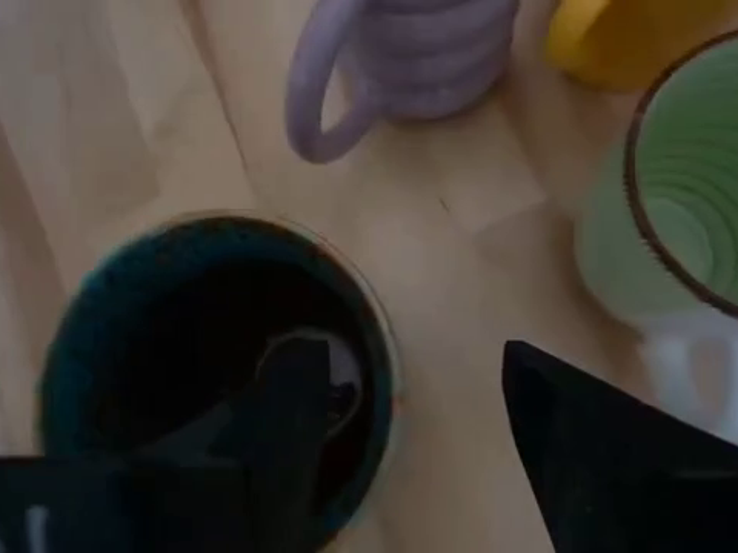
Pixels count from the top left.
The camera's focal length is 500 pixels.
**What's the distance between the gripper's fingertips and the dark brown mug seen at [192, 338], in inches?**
Around 4.3 in

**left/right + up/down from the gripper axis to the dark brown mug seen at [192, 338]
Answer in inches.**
Left by 3.1 in and down by 1.1 in

